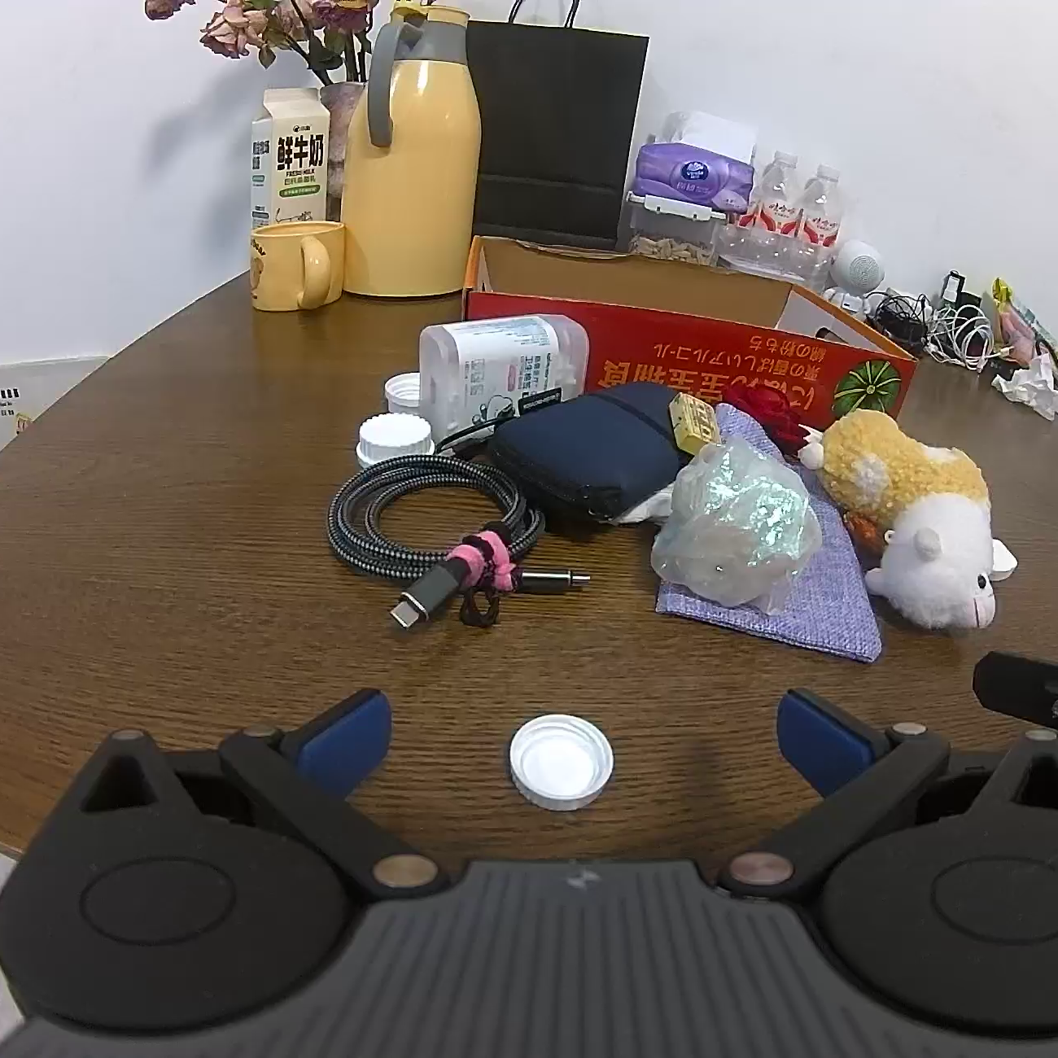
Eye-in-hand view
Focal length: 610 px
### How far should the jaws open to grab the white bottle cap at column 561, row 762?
3.2 cm

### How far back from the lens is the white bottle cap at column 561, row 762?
17.3 cm

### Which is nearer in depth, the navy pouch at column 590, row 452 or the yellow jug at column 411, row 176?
the navy pouch

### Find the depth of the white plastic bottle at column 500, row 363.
29.7 cm

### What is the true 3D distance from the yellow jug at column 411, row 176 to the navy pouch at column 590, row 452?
41.4 cm

